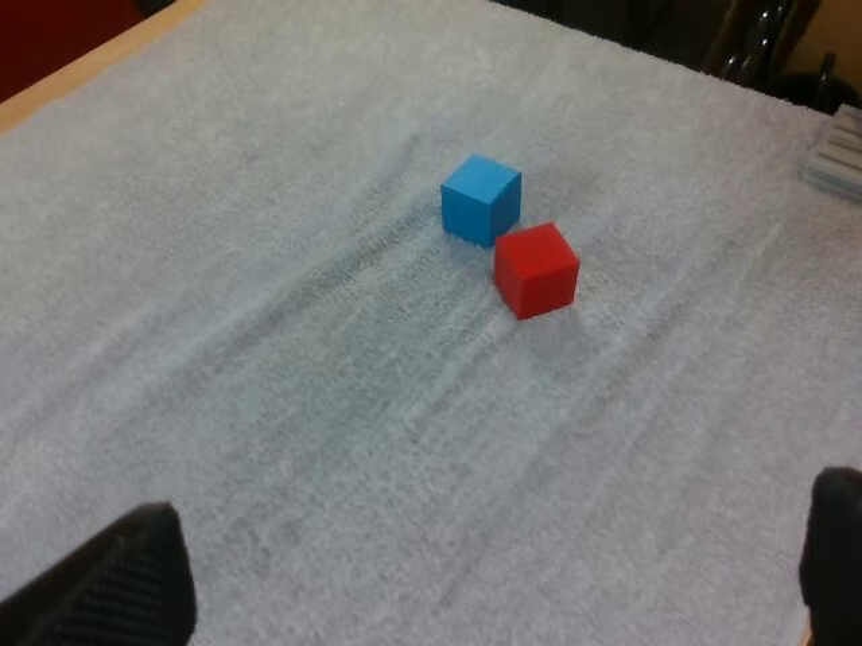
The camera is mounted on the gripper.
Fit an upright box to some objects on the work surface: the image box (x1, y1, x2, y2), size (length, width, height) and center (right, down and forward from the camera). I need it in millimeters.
1. red cube: [494, 223, 579, 319]; [43, 40, 36]; [63, -29, 502] mm

